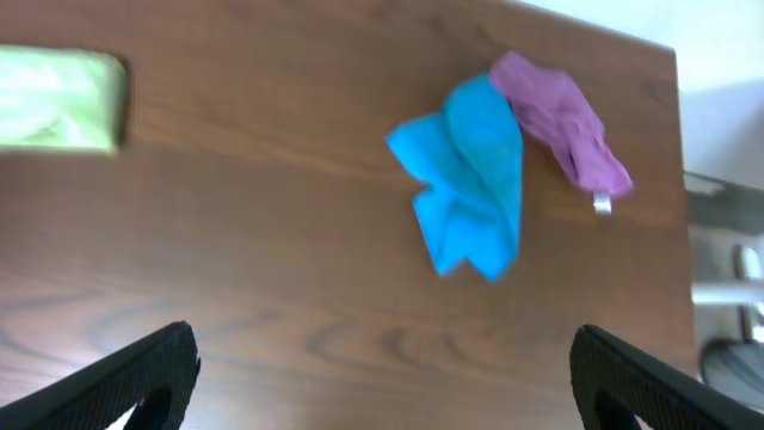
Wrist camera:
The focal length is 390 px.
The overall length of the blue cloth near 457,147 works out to 24.0 centimetres.
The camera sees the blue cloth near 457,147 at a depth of 53.2 centimetres.
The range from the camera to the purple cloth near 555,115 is 53.2 centimetres.
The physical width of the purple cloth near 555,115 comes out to 8.0 centimetres.
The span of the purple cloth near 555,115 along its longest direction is 25.9 centimetres.
